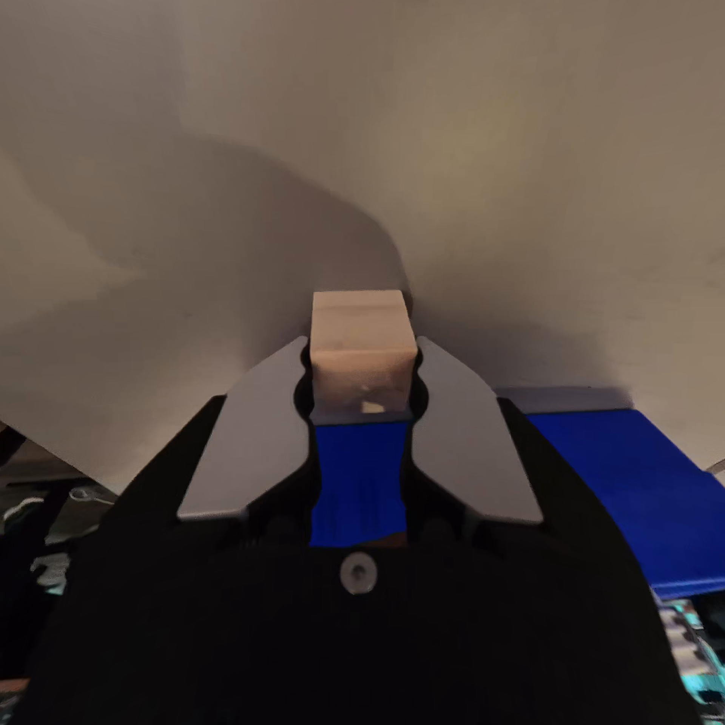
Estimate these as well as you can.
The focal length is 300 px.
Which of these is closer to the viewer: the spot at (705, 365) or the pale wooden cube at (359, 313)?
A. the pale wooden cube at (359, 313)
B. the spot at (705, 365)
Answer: A
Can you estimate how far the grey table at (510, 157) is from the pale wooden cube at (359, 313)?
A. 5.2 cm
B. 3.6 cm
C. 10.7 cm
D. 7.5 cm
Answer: D
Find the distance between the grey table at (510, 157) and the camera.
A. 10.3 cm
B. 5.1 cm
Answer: A
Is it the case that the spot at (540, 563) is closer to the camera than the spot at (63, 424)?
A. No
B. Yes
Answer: B
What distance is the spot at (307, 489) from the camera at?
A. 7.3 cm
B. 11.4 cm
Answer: A
